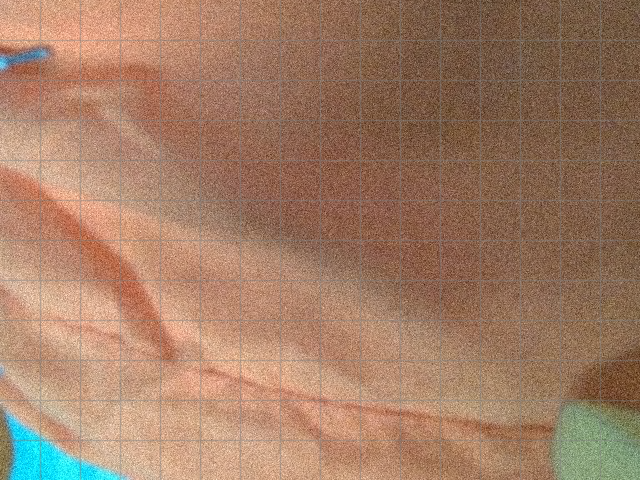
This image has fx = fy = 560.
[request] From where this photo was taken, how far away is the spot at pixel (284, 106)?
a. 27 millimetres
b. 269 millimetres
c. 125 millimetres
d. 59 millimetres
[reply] c.
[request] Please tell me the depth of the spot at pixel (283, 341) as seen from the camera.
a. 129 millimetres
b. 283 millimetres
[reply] a.
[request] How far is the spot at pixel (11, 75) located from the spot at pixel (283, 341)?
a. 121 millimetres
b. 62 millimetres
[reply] a.
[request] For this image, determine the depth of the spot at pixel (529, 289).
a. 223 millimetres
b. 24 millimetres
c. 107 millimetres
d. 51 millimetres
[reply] c.
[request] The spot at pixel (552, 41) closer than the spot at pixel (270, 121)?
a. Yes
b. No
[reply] a.
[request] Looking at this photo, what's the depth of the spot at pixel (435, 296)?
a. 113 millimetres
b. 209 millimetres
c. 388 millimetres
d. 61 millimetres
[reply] a.
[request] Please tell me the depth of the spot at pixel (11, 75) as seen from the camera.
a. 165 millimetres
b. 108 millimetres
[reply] a.
